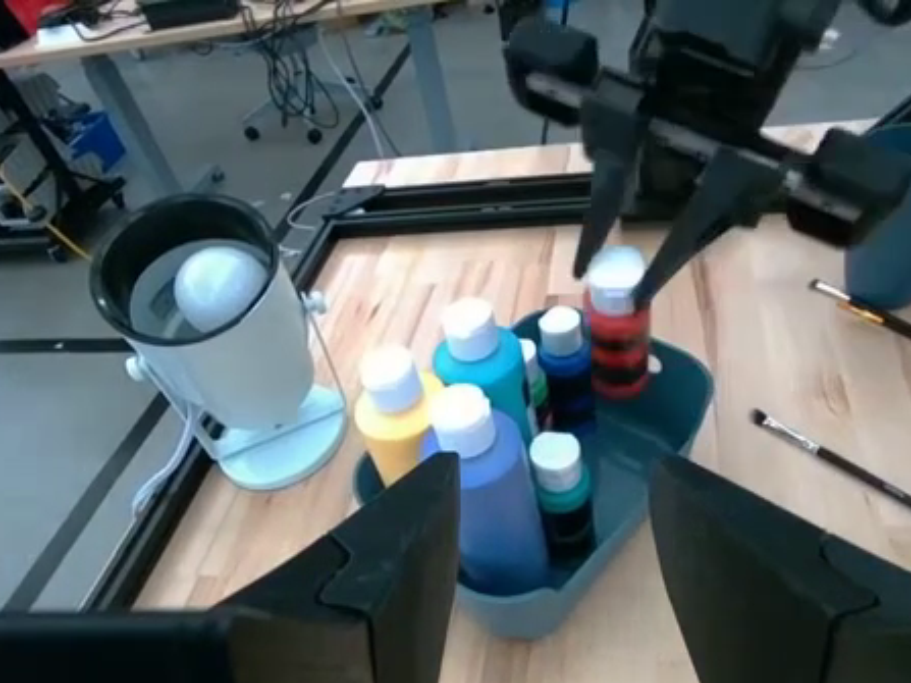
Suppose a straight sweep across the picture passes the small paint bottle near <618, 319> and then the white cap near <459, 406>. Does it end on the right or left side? Left.
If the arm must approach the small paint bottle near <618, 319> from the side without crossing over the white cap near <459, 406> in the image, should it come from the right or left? Right.
